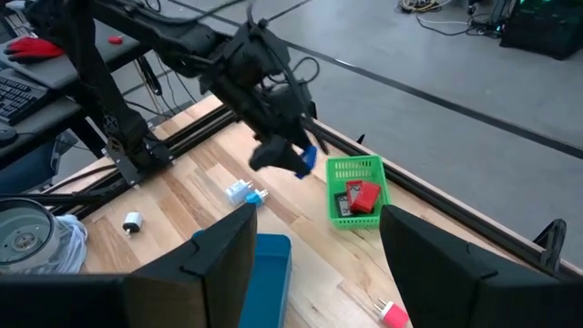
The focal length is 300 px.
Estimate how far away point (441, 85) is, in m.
2.279
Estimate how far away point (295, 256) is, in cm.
55.5
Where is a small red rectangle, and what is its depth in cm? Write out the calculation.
Location: (363, 204)
Opposite edges: (359, 211), (372, 183)
Span in the image = sqrt((372 - 359)^2 + (211 - 183)^2) = 31 px
Actual span ≈ 6.1 cm
Depth = focal length * actual span / span in the image = 300 * 6.1 / 31 = 59.0 cm
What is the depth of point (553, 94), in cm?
204.2
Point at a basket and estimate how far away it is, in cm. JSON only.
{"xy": [359, 168], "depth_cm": 63.7}
